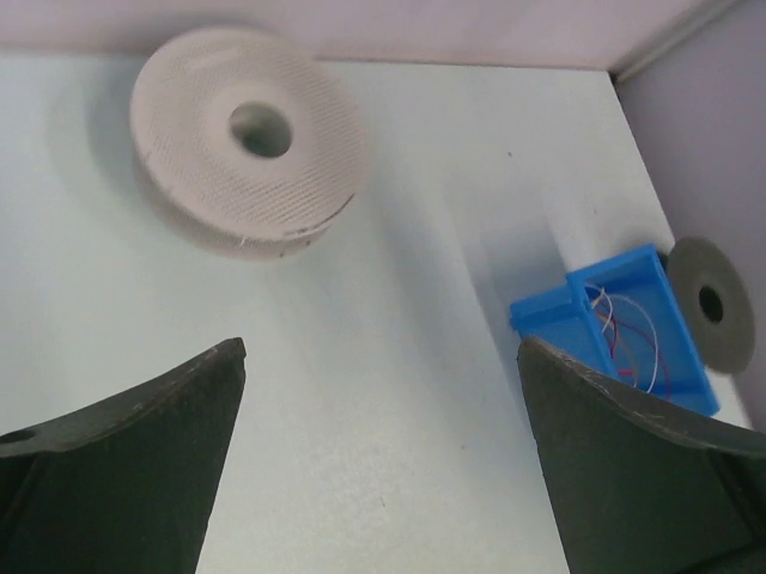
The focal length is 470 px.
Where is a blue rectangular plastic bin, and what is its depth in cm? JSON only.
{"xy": [559, 316], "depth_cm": 49.7}
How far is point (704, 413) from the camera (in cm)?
51.4
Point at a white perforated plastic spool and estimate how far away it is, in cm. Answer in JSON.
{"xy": [248, 138], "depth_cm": 42.6}
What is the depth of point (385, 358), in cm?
47.2
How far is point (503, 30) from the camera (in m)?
0.599
